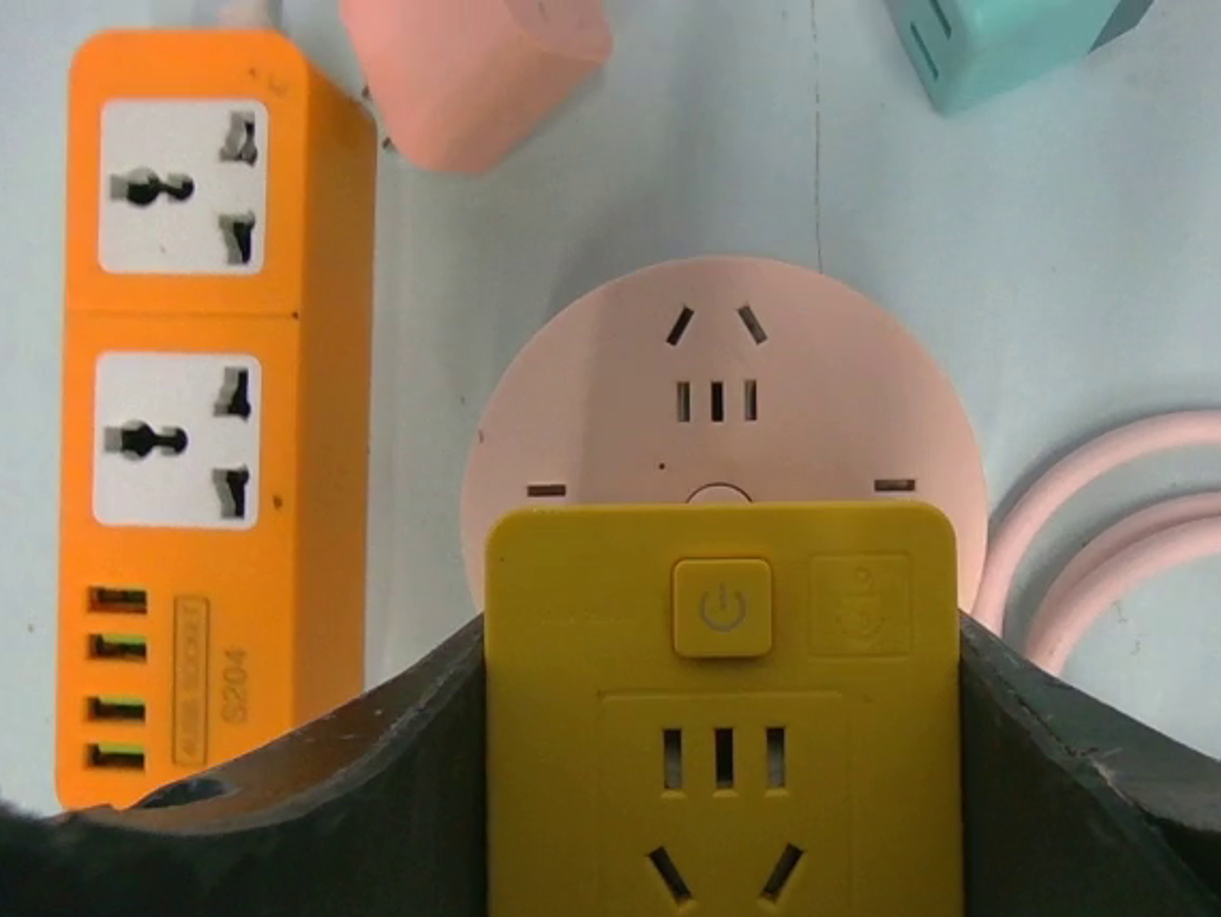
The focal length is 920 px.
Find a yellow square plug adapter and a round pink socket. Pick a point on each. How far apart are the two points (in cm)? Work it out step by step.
Yellow square plug adapter: pixel (725, 729), depth ≈ 11.0 cm
Round pink socket: pixel (725, 384), depth ≈ 17.2 cm
Gap in the image plane ≈ 5.0 cm
Depth gap = 17.2 - 11.0 = 6.2 cm
Straight-line distance = √(gap in the image plane² + depth gap²) = √(5.0² + 6.2²) = 8.0 cm
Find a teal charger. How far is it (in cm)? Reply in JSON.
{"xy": [984, 43], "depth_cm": 16.7}
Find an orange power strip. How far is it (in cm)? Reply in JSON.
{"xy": [219, 159], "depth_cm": 17.5}
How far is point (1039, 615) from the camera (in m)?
0.192
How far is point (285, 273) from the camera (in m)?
0.175
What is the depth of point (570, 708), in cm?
11.0
